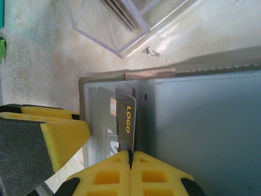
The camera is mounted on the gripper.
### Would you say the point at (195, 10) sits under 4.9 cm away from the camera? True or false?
false

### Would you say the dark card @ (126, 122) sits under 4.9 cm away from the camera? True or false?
false

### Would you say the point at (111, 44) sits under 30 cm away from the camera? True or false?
true

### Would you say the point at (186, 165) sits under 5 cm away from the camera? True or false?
false

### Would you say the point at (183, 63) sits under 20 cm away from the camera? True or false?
true

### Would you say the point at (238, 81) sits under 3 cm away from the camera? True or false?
false

